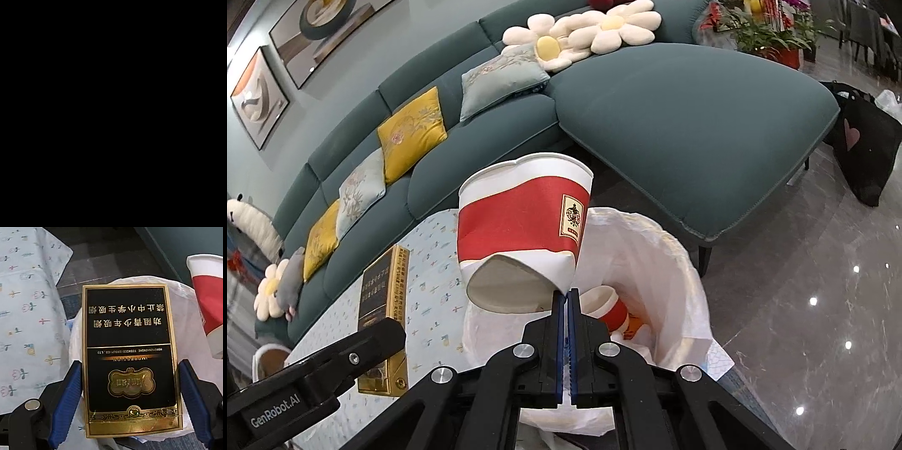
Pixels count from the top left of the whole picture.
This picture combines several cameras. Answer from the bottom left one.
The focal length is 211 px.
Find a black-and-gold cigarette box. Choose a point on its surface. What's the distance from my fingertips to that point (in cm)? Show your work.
Where the fingertips would meet: at (129, 363), depth ≈ 13.1 cm
Black-and-gold cigarette box: at (131, 360), depth ≈ 11.7 cm
Forward = object depth - fingertip depth = 11.7 - 13.1 = -1.4 cm
Right of the fingertips ≈ 0.1 cm
Down from the fingertips ≈ -0.6 cm
Straight-line distance = sqrt(forward^2 + right^2 + down^2) = sqrt((-1.4)^2 + 0.1^2 + (-0.6)^2) = 1.5 cm
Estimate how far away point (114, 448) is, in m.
0.261
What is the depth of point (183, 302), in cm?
36.3
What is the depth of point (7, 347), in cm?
26.5
